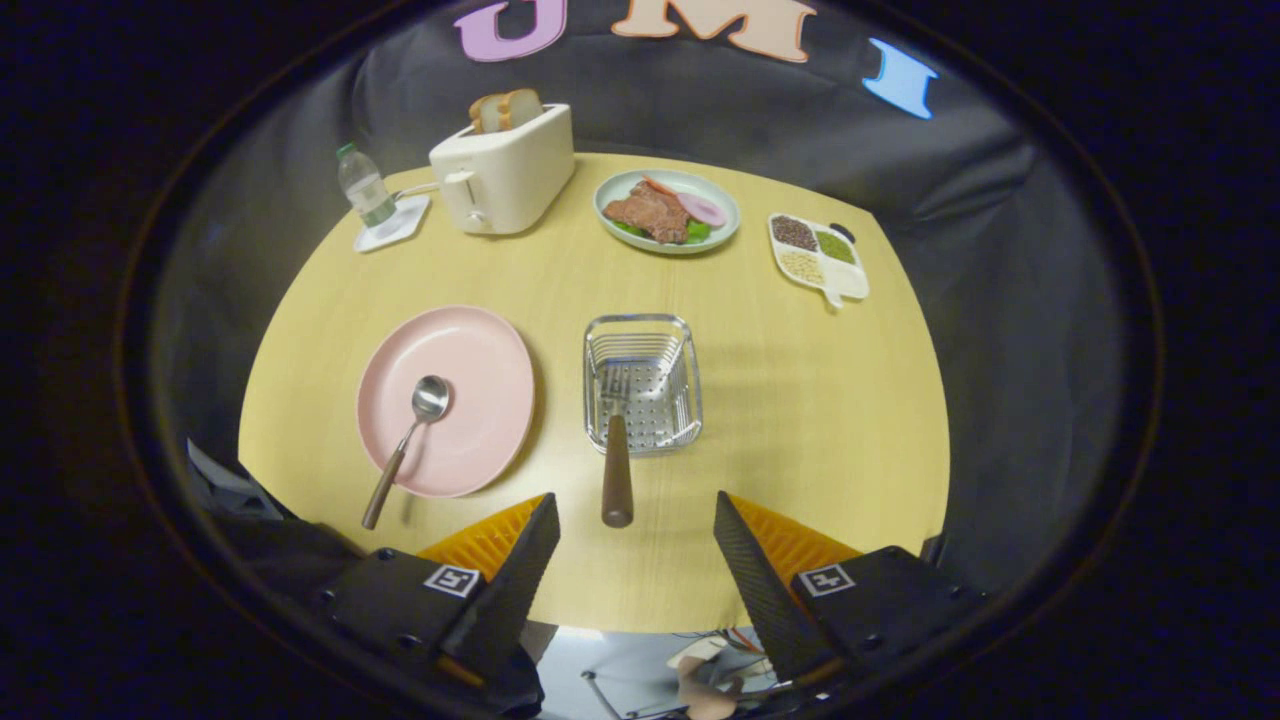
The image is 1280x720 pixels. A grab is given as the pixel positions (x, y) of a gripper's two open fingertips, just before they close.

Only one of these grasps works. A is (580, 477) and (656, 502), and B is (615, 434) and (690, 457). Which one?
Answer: A

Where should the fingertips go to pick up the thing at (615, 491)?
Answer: [[579, 515], [649, 459]]

